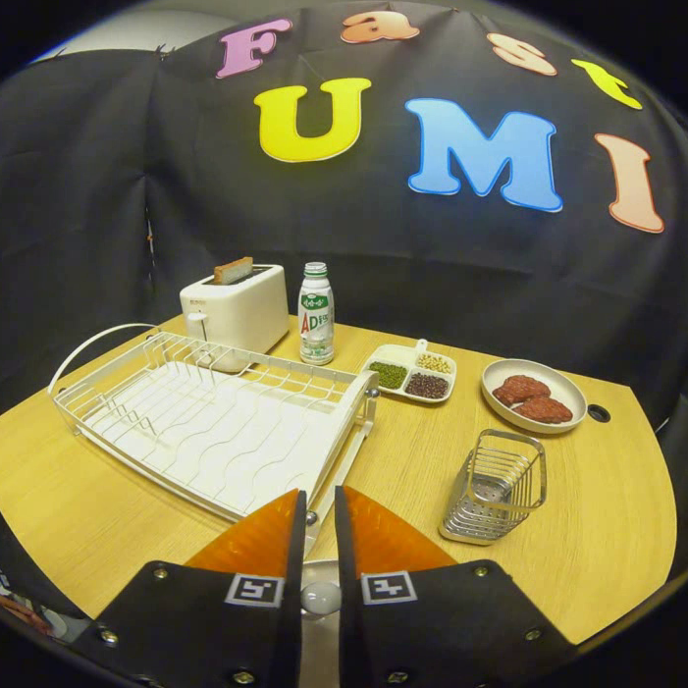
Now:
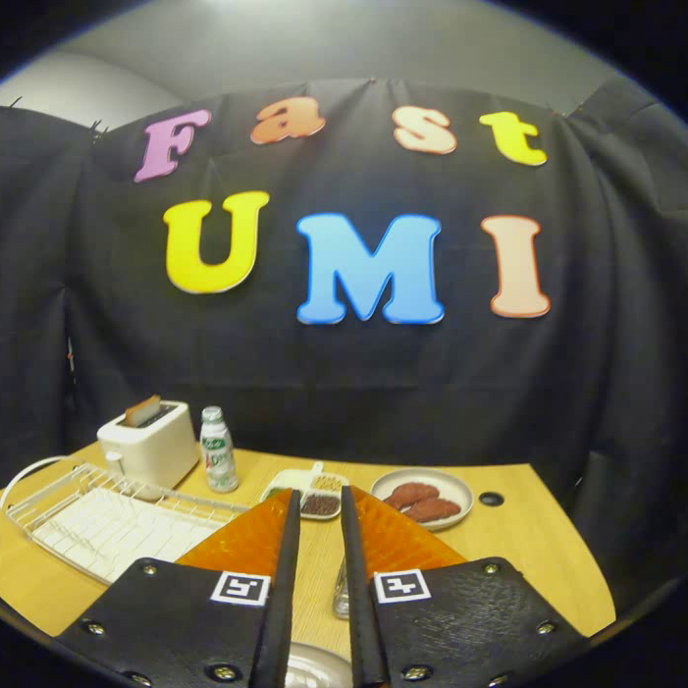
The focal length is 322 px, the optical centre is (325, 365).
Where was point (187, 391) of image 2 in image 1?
[281, 257]
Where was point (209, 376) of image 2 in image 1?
[306, 243]
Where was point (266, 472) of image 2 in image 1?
[365, 346]
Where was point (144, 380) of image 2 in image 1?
[232, 251]
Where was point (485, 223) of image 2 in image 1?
[598, 137]
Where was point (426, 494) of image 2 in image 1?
[538, 391]
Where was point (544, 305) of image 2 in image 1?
[658, 225]
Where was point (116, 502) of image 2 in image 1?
[192, 376]
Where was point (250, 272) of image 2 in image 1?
[355, 143]
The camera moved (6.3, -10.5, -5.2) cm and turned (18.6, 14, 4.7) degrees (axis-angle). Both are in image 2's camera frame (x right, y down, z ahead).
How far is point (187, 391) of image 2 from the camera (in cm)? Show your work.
Match in image 1: (281, 257)
Lens distortion: too large to triangulate
Estimated depth ≈ 84.9 cm
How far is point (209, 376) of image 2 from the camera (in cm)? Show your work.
Match in image 1: (306, 243)
Lens distortion: too large to triangulate
Estimated depth ≈ 83.6 cm
